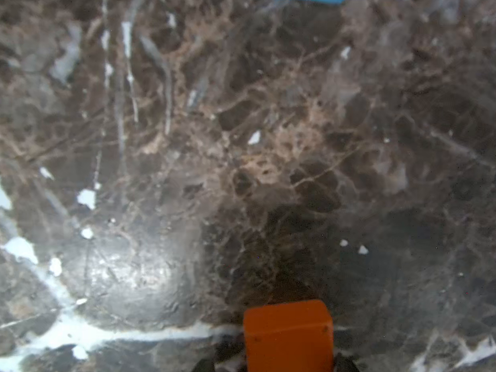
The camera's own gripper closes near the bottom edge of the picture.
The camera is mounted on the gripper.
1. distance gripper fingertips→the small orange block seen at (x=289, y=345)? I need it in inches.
0.6 inches
